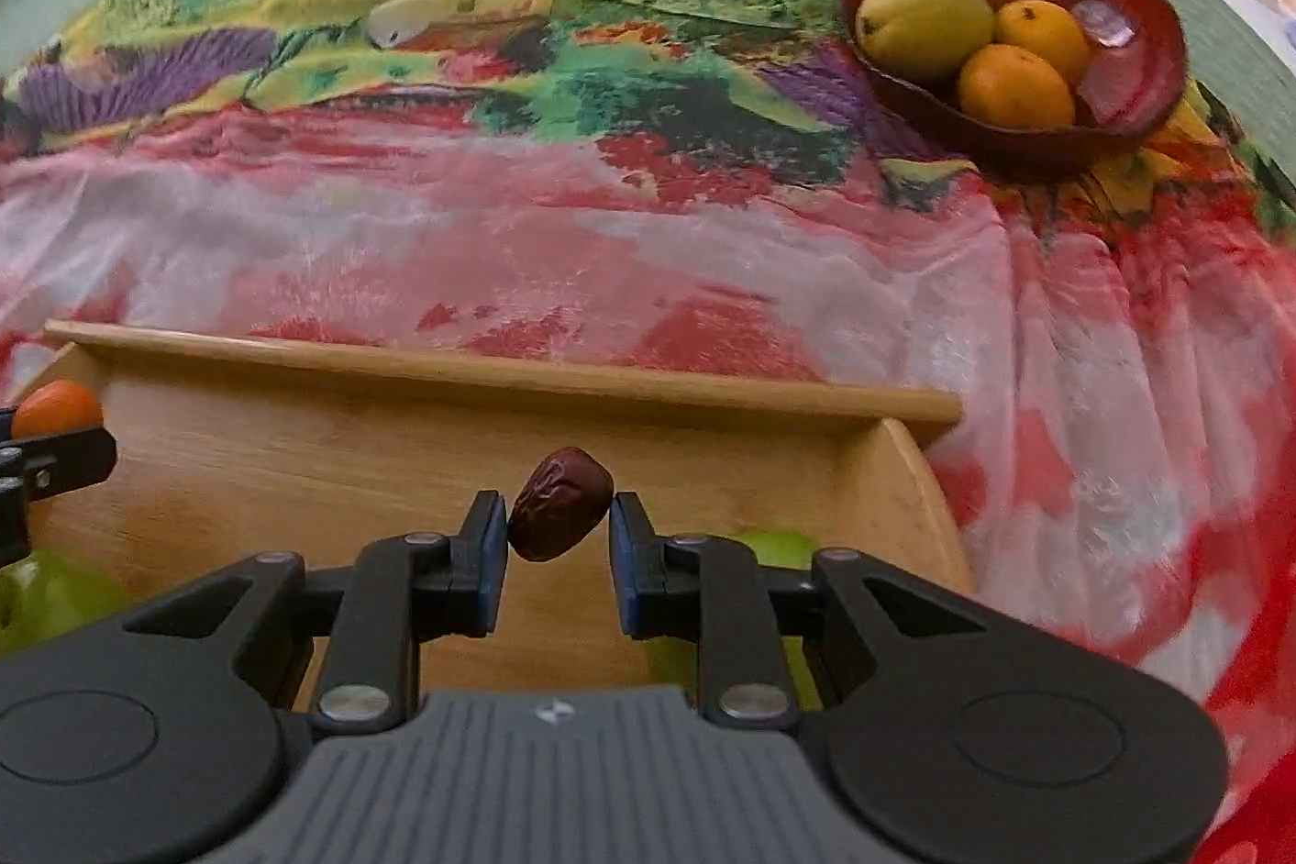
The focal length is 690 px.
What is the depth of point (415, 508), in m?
0.211
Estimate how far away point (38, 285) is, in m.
0.296
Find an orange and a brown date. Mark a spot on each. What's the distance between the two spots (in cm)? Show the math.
Orange: pixel (1006, 85), depth: about 27.5 cm
Brown date: pixel (563, 500), depth: about 14.2 cm
Difference across the image: about 27.8 cm
Depth difference = 27.5 - 14.2 = 13.3 cm
Distance = sqrt(difference across the image^2 + depth difference^2) = sqrt(27.8^2 + 13.3^2) = 30.8 cm
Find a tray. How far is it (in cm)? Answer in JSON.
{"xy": [247, 446], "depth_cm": 23.0}
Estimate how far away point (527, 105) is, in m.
0.342
